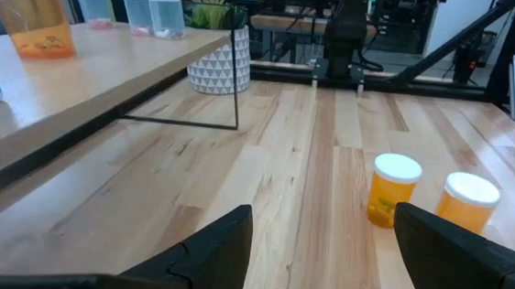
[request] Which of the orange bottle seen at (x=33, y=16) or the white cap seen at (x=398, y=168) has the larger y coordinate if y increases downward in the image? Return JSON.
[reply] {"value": "the white cap"}
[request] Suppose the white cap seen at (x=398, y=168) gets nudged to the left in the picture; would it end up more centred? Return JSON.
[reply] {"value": "yes"}
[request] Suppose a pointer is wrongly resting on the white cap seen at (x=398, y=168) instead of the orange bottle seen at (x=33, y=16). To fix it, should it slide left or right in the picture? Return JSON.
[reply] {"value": "left"}
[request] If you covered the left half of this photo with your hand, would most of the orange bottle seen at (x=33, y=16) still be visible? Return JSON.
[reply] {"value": "no"}
